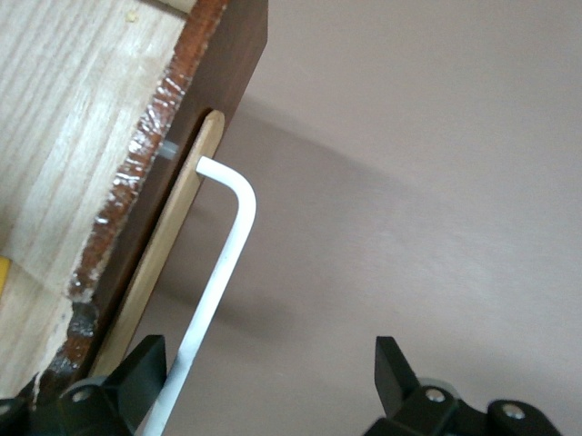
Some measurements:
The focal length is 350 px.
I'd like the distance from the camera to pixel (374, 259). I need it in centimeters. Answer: 29.8 centimeters.
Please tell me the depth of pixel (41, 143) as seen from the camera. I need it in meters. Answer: Approximately 0.171 meters.
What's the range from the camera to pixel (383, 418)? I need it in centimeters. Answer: Close to 8.9 centimeters.
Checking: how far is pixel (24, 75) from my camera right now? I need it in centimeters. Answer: It's roughly 17.3 centimeters from the lens.
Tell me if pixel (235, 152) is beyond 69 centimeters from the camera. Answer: No
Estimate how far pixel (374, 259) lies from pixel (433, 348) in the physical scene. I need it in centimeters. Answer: I'd say 9.0 centimeters.
